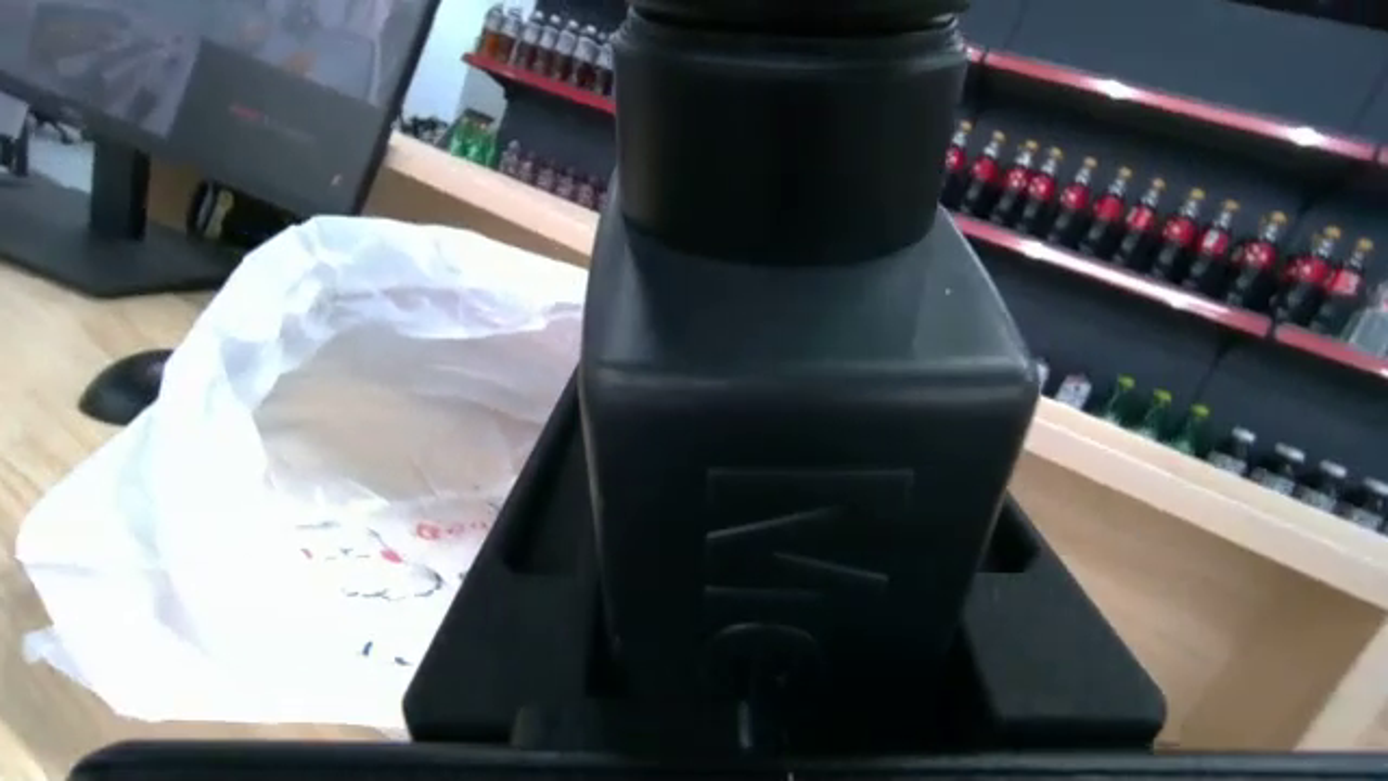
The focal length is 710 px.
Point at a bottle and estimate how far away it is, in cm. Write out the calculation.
Pixel: (1206, 280)
Edge pixels: (1202, 291), (1233, 201)
Span in pixels = sqrt((1233 - 1202)**2 + (291 - 201)**2) = 95 px
Real span ~ 21.4 cm
Distance = focal length * real span / span in pixels = 710 * 21.4 / 95 = 159.9 cm
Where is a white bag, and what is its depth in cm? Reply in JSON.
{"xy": [248, 549], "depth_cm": 29.2}
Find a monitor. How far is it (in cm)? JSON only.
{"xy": [243, 87], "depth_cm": 55.2}
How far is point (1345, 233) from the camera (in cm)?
153.8
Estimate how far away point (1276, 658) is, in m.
0.379
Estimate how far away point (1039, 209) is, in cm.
173.7
